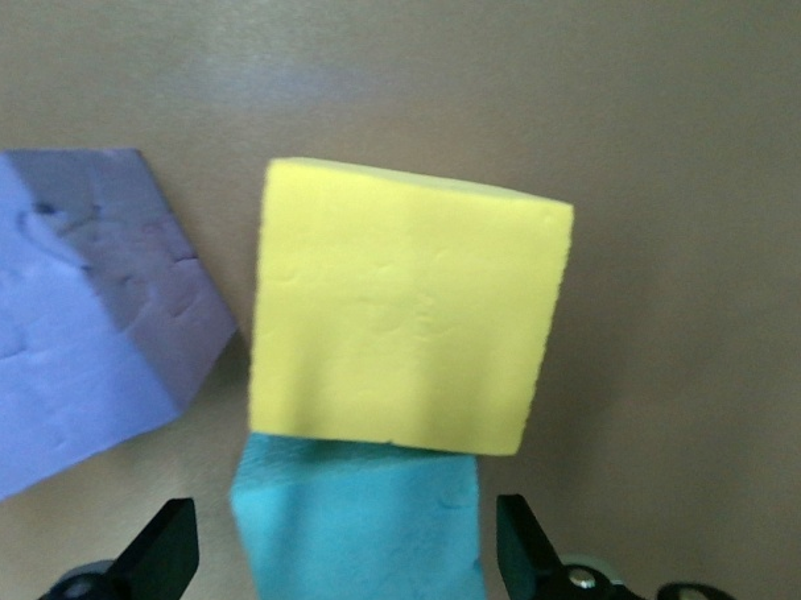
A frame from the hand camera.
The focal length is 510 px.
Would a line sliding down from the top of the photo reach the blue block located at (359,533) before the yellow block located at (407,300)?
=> no
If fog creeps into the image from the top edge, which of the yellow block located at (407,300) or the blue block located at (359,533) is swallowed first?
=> the yellow block
